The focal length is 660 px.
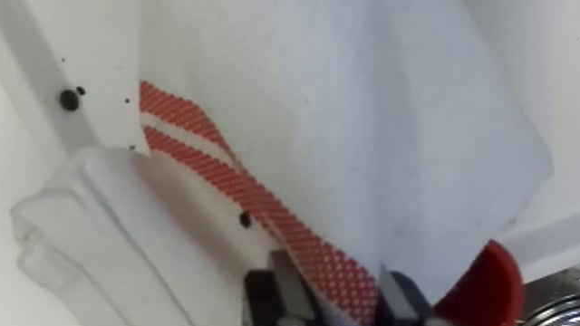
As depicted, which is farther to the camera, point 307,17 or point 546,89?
point 546,89

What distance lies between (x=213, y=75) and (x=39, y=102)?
17.4 centimetres

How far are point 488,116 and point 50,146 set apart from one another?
0.697ft

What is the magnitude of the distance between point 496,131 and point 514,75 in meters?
0.214

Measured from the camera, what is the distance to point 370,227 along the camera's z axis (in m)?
0.150

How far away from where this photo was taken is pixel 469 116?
0.167m

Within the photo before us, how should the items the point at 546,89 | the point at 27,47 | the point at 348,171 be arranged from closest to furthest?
the point at 348,171, the point at 27,47, the point at 546,89

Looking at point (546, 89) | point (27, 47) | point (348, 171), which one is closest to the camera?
point (348, 171)

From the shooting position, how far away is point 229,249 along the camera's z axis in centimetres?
16.7

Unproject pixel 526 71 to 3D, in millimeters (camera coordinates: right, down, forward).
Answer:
(120, -46, 370)

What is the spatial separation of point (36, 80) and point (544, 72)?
257 mm

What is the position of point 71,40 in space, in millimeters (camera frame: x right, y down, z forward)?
(-106, -60, 317)

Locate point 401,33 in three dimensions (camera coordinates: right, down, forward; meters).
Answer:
(0.025, -0.029, 0.161)

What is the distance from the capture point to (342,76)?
15.0cm

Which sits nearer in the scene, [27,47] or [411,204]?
[411,204]

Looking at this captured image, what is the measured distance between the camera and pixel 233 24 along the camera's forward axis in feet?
0.499

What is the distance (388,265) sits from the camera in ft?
0.520

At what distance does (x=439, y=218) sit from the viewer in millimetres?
164

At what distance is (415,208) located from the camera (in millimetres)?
162

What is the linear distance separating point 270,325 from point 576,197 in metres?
0.324

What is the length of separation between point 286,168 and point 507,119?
57mm

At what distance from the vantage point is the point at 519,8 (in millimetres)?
355

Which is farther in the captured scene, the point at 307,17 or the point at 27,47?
the point at 27,47
